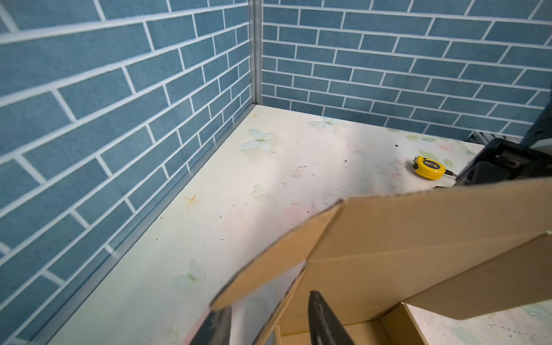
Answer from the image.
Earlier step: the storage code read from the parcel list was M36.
Estimate, in the real 3D scene, the distance from point column 421, row 140 to the yellow tape measure at column 428, row 167.

0.180 m

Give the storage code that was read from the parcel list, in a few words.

Storage code M36

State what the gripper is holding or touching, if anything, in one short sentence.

The gripper's fingers are at the edge of an open cardboard box, though it isn't clear whether they are gripping it.

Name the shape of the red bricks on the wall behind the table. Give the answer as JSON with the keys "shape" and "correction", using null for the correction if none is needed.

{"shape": "rectangular", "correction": "The bricks are blue-grey, not red."}

Could you check which is nearer to the camera, point column 179, row 228 or the yellow tape measure at column 428, row 167?

point column 179, row 228

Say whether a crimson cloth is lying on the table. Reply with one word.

No

